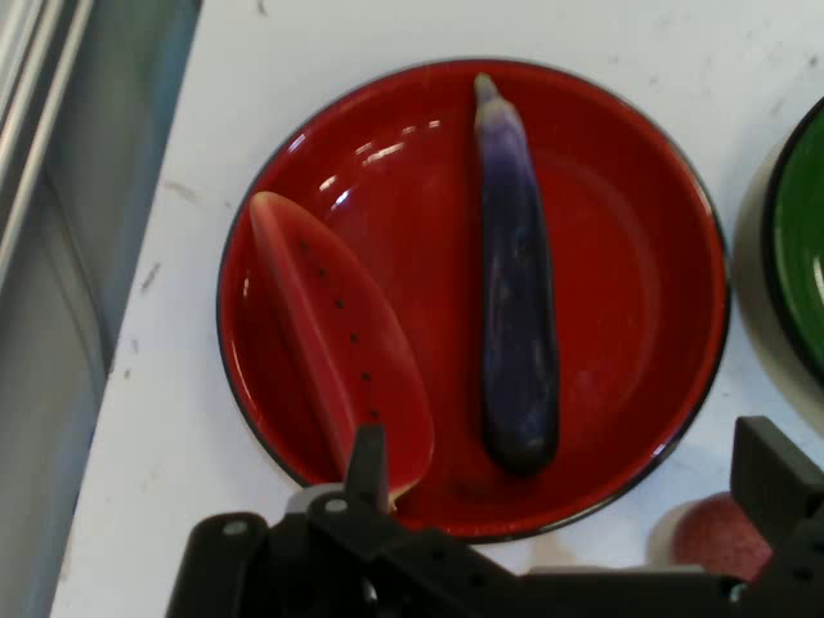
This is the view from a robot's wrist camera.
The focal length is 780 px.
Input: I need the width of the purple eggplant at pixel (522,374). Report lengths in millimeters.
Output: 32 millimeters
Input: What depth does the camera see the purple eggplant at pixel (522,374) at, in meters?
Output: 0.349 meters
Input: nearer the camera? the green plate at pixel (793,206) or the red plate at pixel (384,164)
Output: the green plate
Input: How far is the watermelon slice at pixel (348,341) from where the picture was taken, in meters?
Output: 0.336 meters
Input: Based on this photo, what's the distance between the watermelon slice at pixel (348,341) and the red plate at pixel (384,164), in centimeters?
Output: 13.5 centimeters
